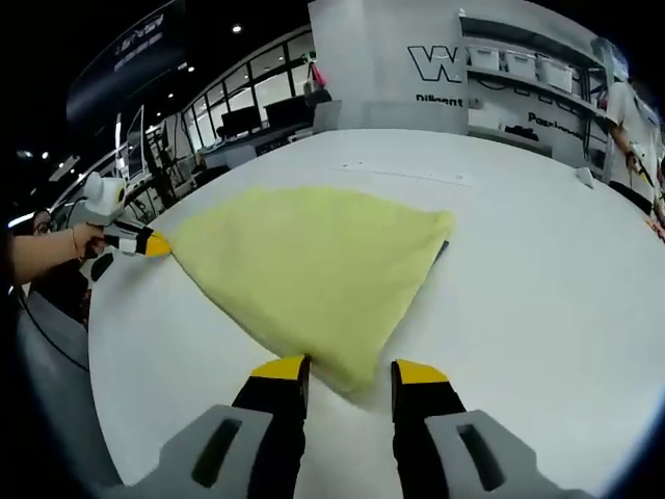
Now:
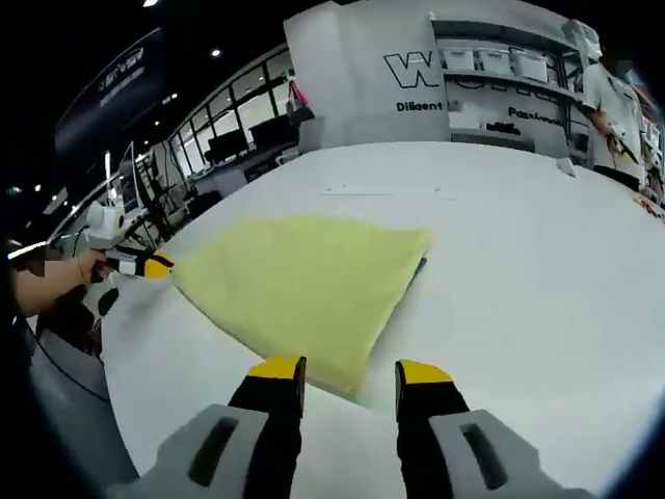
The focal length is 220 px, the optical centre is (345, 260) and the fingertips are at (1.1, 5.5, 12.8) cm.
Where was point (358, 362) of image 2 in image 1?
[369, 352]
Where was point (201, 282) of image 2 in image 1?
[198, 250]
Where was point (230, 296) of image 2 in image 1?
[227, 265]
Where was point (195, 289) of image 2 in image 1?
[191, 257]
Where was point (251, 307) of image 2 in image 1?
[251, 279]
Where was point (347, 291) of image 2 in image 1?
[361, 269]
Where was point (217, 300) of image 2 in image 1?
[214, 272]
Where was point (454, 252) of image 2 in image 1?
[476, 241]
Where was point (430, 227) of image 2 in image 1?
[452, 211]
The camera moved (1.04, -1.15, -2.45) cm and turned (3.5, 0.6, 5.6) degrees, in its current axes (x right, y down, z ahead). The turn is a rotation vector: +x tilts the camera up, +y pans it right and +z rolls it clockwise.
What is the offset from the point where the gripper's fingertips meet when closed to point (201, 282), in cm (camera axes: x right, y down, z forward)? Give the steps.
In image 1: (198, 250)
Lens distortion: too large to triangulate
Estimated depth ≈ 26.9 cm
Right of the camera ≈ -21.1 cm
Down from the camera ≈ 3.1 cm
From the fingertips = (right, down, depth) − fingertips = (-21.1, 3.1, 26.9) − (1.1, 5.5, 12.8) = (-22.2, -2.4, 14.1) cm
Between the fingers? no
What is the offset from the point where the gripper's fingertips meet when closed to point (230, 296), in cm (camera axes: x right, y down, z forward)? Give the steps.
In image 1: (227, 265)
Lens distortion: too large to triangulate
Estimated depth ≈ 23.6 cm
Right of the camera ≈ -13.9 cm
Down from the camera ≈ 4.3 cm
From the fingertips = (right, down, depth) − fingertips = (-13.9, 4.3, 23.6) − (1.1, 5.5, 12.8) = (-15.0, -1.2, 10.8) cm
Between the fingers? no
